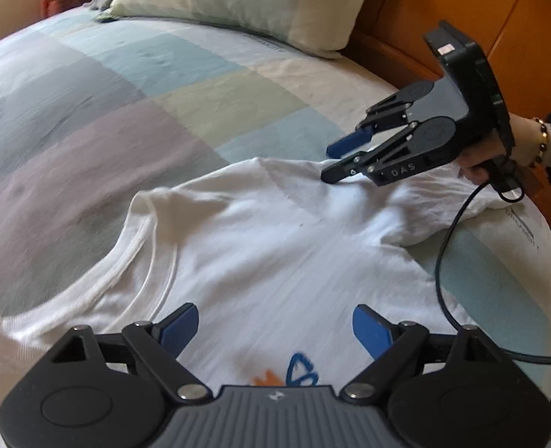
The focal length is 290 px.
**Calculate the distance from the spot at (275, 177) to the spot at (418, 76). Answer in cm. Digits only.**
48.9

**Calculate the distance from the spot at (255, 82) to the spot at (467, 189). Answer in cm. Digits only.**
34.7

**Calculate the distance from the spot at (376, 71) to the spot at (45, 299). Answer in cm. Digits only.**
70.0

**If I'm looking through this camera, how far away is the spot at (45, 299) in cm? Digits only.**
14.4

